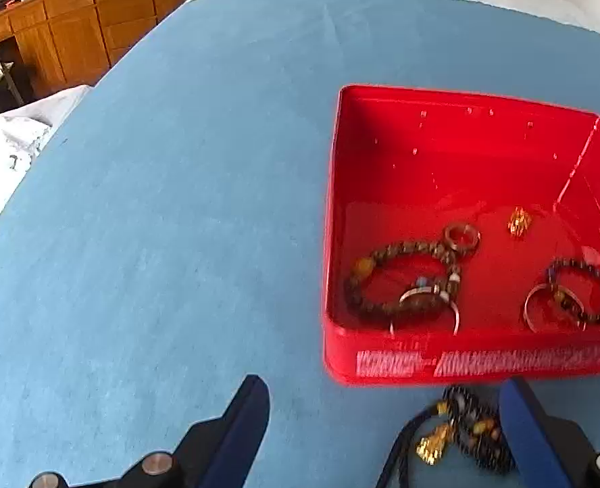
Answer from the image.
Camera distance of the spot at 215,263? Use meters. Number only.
0.294

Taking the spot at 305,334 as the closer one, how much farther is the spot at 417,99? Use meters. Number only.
0.062

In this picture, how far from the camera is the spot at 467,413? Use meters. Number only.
0.202

